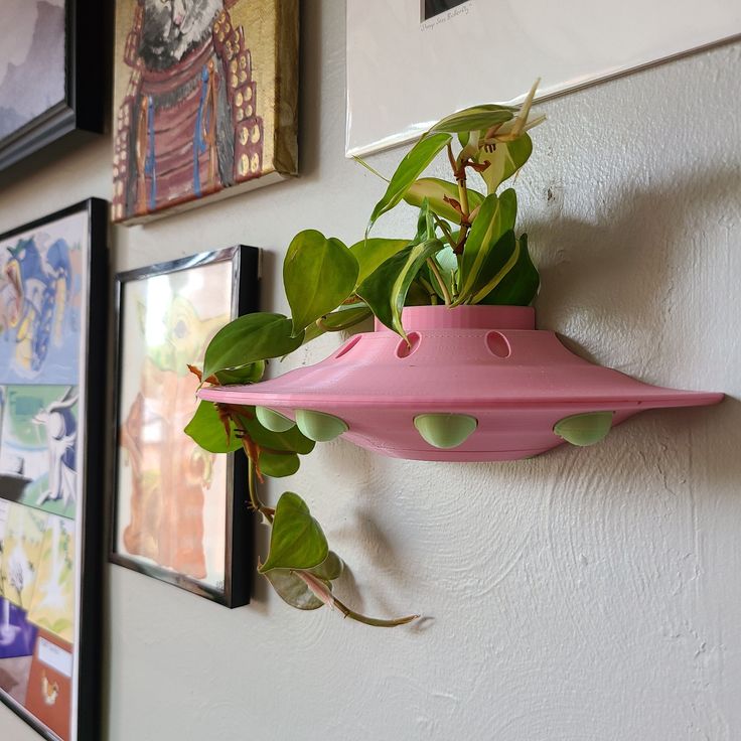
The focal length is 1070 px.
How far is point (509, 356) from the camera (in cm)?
39.6
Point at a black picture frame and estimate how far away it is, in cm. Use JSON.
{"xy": [236, 462], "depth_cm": 55.3}
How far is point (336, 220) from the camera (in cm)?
51.5
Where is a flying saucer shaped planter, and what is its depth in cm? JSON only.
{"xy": [453, 391], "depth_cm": 36.1}
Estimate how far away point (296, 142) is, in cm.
52.8
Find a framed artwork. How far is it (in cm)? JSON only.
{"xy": [152, 421], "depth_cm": 62.2}
